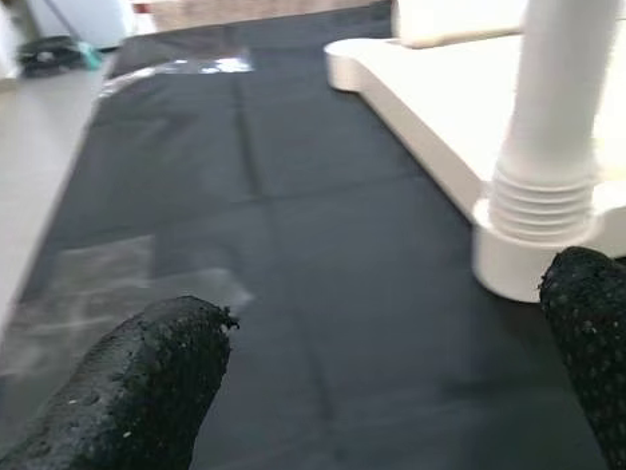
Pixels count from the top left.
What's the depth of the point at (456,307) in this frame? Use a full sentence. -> Seen from the camera, the point at (456,307) lies at a depth of 25.8 centimeters.
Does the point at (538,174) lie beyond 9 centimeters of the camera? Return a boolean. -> true
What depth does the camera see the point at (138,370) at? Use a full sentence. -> The image puts the point at (138,370) at a depth of 7.2 centimeters.
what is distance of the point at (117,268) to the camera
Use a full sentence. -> The point at (117,268) appears at a camera distance of 32.1 centimeters.
